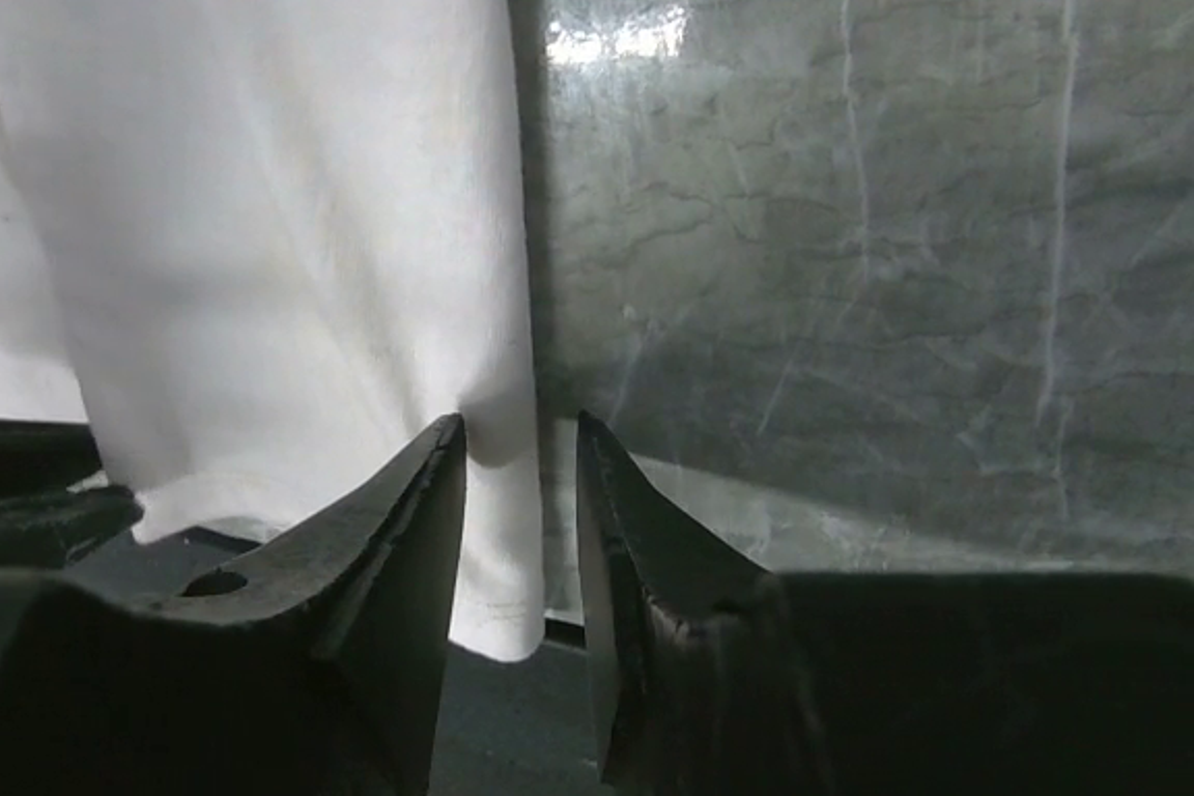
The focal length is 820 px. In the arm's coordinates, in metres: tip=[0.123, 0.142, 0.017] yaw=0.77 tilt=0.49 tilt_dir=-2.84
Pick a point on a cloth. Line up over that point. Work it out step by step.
Cloth: at (206, 69)
Where the gripper would land: (518, 434)
Gap right in the image ≈ -0.062 m
Gap up in the image ≈ 0.057 m
Image right, in the arm's axes = (cos(yaw), sin(yaw)) = (cos(0.77), sin(0.77)) = (0.718, 0.696)
Image up, in the arm's axes = (-sin(yaw), cos(yaw)) = (-0.696, 0.718)
Move = gap right × image right + gap up × image up = -0.062 × (0.718, 0.696) + 0.057 × (-0.696, 0.718) = (-0.084, -0.002) m
Goal = tip + move = (0.123, 0.142) + (-0.084, -0.002) = (0.039, 0.140) m
Distance to move = √((-0.084)² + (-0.002)²) = 0.084 m
Already lined up (within 0.02 m)? 0.084 ≥ 0.02, so no
